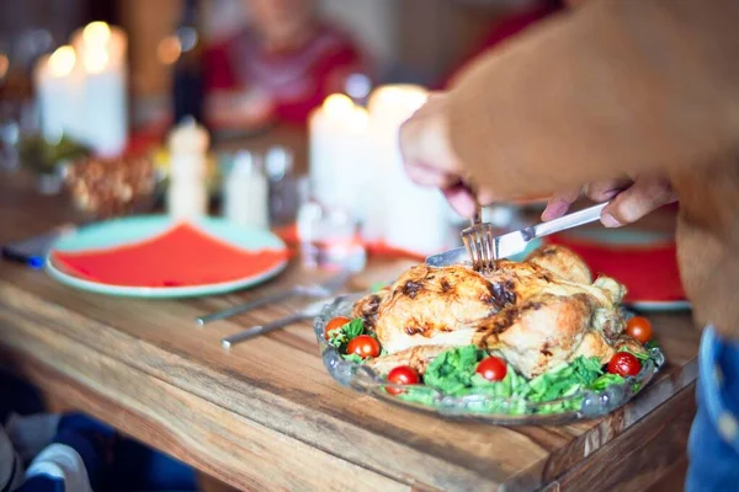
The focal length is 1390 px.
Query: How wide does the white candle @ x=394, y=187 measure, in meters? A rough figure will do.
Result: ~0.1 meters
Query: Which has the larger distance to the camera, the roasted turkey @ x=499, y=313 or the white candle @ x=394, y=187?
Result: The white candle
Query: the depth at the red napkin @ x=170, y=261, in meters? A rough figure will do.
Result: ~1.7 meters
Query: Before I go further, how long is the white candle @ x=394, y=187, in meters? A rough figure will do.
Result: ~0.2 meters
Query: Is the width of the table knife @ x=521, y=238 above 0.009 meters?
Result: Yes
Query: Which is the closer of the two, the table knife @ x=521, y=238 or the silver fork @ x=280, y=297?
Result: The table knife
